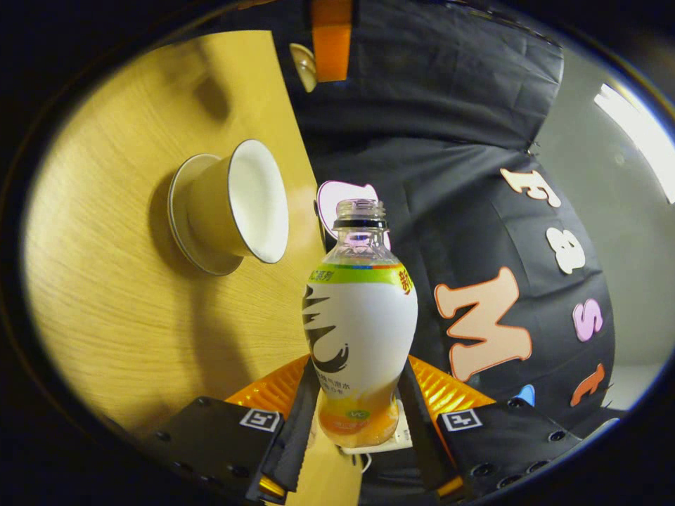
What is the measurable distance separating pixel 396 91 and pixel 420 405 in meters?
1.124

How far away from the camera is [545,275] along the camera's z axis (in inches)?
20.86

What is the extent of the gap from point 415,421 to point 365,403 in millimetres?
33

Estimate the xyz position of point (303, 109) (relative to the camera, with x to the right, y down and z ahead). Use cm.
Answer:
(-16.9, -70.5, 77.9)

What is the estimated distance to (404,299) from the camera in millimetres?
85

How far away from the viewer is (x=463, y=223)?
669 mm

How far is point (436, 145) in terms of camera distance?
2.677 ft

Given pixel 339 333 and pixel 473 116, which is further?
pixel 473 116

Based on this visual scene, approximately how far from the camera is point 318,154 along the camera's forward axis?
86.3 centimetres

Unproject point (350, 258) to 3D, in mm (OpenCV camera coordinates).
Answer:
(5, 3, 89)

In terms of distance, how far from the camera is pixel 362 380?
3.35 inches

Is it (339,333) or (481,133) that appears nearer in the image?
(339,333)

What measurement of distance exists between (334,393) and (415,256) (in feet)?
2.098

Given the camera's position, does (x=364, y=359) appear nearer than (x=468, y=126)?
Yes

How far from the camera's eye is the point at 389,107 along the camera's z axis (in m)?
0.758

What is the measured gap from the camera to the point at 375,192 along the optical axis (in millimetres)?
800

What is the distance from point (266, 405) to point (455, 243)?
70.9 cm
